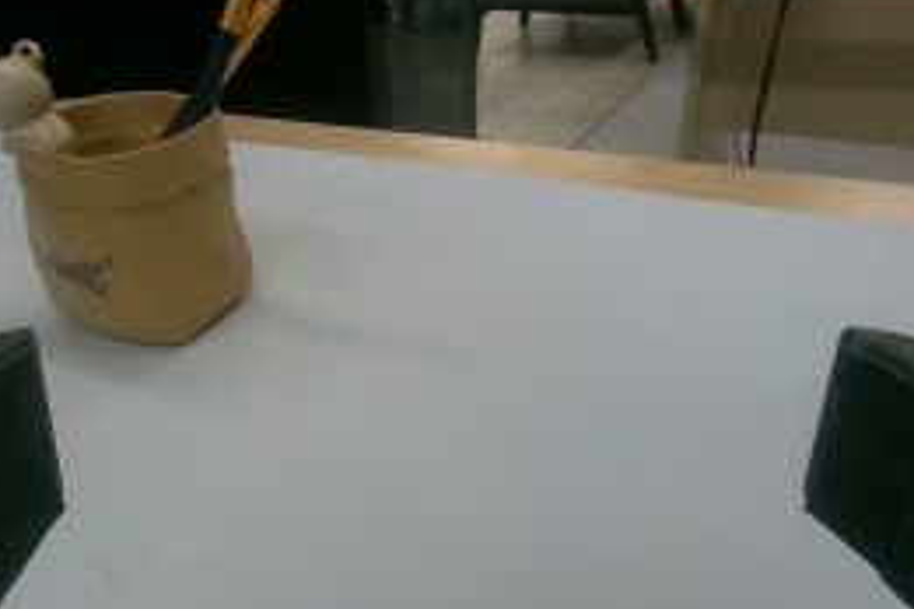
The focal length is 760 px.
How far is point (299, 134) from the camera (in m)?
0.549
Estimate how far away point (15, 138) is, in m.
0.264
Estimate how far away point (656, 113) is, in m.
2.549
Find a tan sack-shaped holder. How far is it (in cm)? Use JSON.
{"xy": [138, 243], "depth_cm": 26.8}
